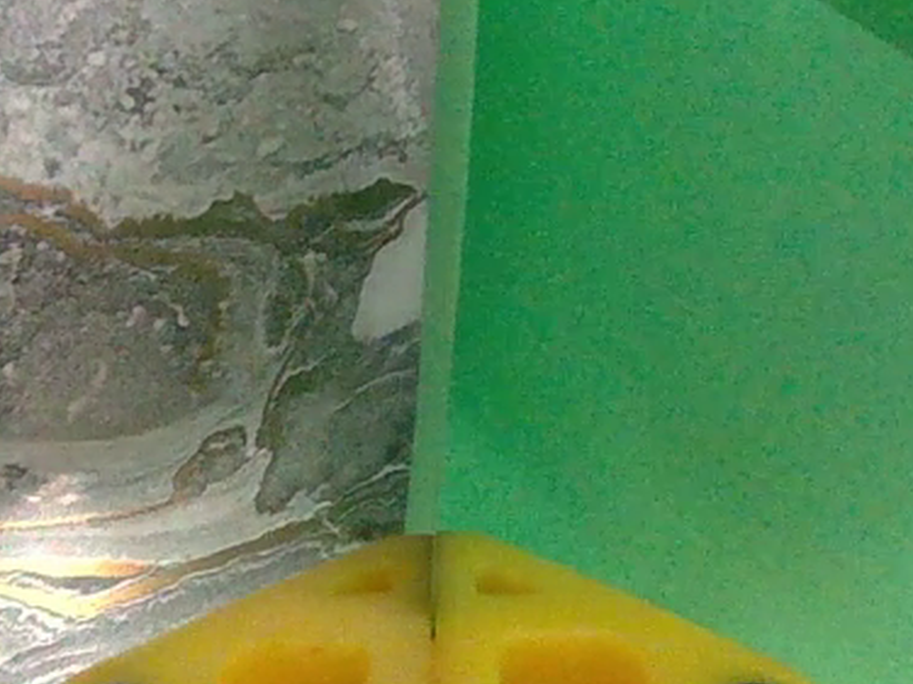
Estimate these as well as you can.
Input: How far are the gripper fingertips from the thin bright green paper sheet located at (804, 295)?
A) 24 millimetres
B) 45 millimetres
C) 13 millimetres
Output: B
